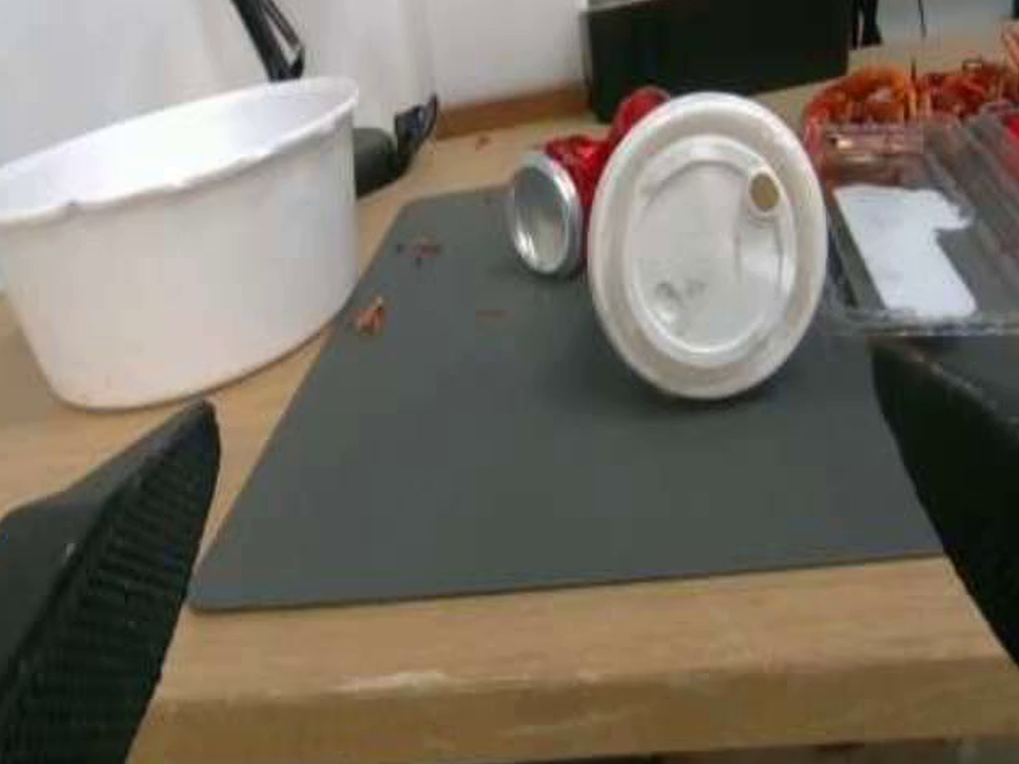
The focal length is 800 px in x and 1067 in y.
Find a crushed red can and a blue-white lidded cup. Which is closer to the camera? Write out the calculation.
Crushed red can: pixel (567, 201), depth ~ 42.5 cm
Blue-white lidded cup: pixel (705, 244), depth ~ 30.0 cm
Depths: 30.0 < 42.5
Closer: blue-white lidded cup
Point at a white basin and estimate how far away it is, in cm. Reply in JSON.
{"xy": [177, 236], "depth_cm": 38.1}
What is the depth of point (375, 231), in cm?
59.8
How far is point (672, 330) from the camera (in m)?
0.306
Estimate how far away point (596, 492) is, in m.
0.288
